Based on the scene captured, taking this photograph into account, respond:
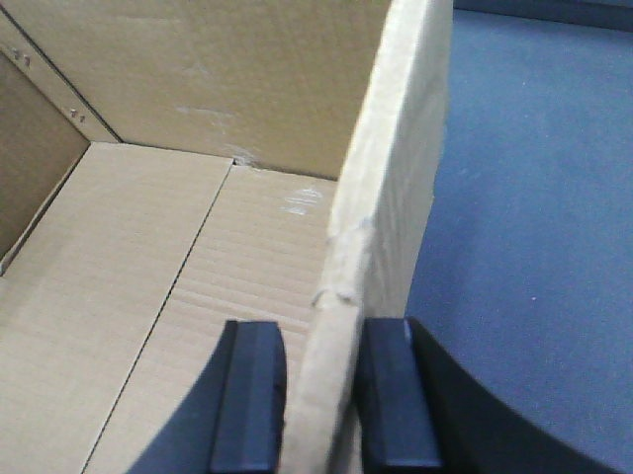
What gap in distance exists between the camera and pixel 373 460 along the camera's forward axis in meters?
0.072

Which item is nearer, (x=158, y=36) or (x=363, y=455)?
(x=363, y=455)

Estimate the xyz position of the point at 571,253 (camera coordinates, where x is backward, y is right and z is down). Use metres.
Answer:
(-0.528, 0.273, 0.034)

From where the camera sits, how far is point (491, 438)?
66 mm

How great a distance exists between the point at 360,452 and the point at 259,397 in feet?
0.061

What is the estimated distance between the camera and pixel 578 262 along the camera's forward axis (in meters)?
0.520

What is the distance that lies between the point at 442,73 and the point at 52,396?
29.9 cm

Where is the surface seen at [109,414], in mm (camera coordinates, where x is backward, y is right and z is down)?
(-295, -124, 116)

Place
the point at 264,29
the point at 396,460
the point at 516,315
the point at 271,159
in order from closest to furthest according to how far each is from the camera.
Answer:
the point at 396,460 < the point at 264,29 < the point at 271,159 < the point at 516,315

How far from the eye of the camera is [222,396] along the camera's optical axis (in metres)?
0.080

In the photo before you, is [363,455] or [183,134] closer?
[363,455]

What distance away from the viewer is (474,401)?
7.6 cm

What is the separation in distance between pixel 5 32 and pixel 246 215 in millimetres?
195

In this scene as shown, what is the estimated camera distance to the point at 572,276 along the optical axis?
1.680ft

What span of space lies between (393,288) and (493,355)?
0.380 m

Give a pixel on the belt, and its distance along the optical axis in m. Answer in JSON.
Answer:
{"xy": [524, 197], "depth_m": 0.579}

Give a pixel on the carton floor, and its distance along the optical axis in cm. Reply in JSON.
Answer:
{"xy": [149, 297], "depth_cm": 33.0}

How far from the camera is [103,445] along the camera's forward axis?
0.938 ft

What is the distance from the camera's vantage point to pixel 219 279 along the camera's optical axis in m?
0.325
